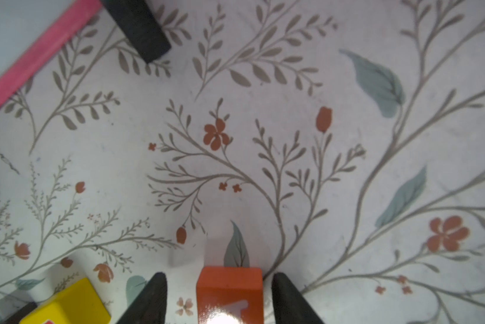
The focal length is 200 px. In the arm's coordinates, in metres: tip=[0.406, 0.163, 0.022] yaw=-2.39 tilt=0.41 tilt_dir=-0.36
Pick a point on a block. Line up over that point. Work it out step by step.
Block: at (229, 305)
Spot straight below the gripper: (220, 287)
Offset right in the image ~ 0.006 m
Offset up in the image ~ -0.003 m
Image right, in the arm's axes = (cos(yaw), sin(yaw)) = (cos(-2.39), sin(-2.39)) = (-0.731, -0.683)
Image up, in the arm's axes = (-sin(yaw), cos(yaw)) = (0.683, -0.731)
Move = offset right * image right + offset up * image up = 0.006 * (-0.731, -0.683) + (-0.003) * (0.683, -0.731) = (-0.006, -0.002) m
Target = tip + move = (0.406, 0.163) + (-0.006, -0.002) = (0.400, 0.161) m
Length of the move = sqrt((-0.006)**2 + (-0.002)**2) = 0.006 m
Lined up to begin with (within 0.02 m)? 0.006 < 0.02, so yes
